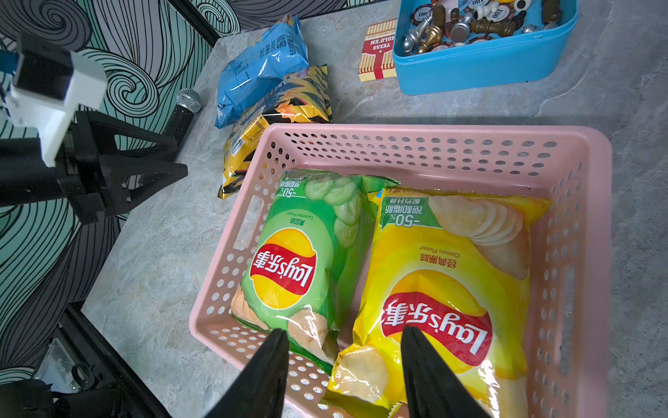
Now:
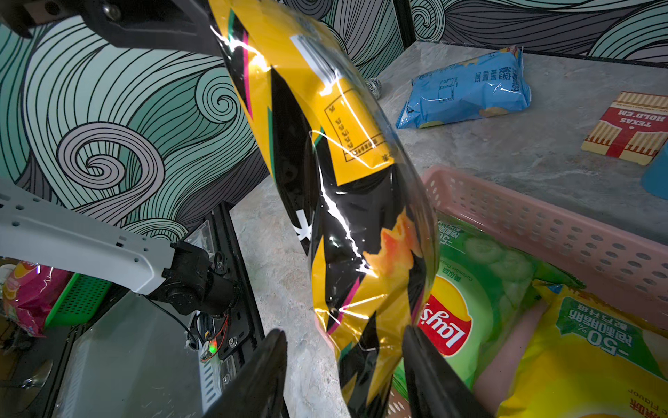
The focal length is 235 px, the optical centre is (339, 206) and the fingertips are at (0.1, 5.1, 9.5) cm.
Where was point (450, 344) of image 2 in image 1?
[304, 283]
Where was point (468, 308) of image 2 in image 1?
[312, 244]
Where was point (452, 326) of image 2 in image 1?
[302, 266]
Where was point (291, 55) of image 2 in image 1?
out of view
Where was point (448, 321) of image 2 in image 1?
[299, 264]
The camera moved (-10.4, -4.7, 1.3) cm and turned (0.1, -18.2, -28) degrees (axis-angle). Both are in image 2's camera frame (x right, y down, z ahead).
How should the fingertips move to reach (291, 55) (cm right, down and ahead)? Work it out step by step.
Match in image 1: out of view, so can't triangulate
Depth ≈ 9.8 cm
Right of the camera ≈ -2.0 cm
Down from the camera ≈ -5.9 cm
From the fingertips = (right, down, depth) − fingertips = (-2.0, -5.9, 9.8) − (0.1, 5.1, 9.5) = (-2.1, -11.0, 0.3) cm
Between the fingers? no
